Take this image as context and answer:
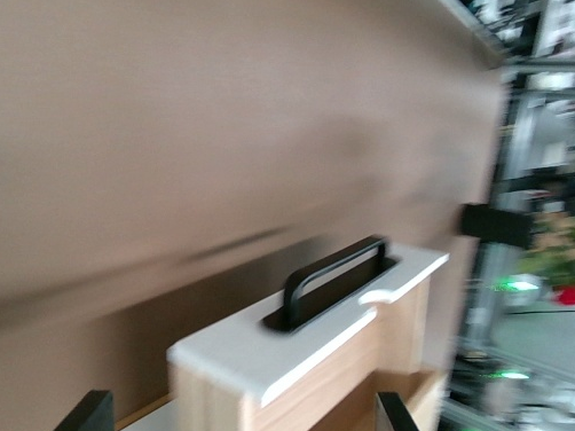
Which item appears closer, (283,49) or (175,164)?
(175,164)

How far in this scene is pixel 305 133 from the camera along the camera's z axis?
0.560 metres

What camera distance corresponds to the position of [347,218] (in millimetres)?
700

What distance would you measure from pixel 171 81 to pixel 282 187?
202mm

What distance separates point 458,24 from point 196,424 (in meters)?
0.931

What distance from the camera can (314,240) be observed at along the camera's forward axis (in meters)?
0.630

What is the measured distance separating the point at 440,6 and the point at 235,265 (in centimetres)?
65.2

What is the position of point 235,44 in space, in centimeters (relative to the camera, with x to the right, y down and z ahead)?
(-5.1, -16.6, 43.5)

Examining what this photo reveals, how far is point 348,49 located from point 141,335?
44.5 cm

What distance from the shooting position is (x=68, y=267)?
0.336 metres

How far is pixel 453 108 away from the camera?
1.023 meters

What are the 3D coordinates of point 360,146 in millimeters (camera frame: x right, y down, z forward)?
(110, -105, 684)

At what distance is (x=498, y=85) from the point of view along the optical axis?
4.394 feet

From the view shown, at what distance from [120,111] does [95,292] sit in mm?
149

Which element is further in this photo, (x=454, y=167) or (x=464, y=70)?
(x=454, y=167)

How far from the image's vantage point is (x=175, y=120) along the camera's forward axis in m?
0.395

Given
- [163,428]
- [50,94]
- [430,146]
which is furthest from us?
[430,146]

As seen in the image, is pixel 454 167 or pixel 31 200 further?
pixel 454 167

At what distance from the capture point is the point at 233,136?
1.500 feet

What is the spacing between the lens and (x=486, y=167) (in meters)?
1.425

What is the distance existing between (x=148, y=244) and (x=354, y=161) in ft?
1.244

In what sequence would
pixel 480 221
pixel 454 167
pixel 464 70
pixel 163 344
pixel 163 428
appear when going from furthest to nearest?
pixel 480 221 → pixel 454 167 → pixel 464 70 → pixel 163 344 → pixel 163 428

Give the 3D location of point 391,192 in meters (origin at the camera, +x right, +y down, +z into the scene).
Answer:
(0.190, -0.043, 0.827)
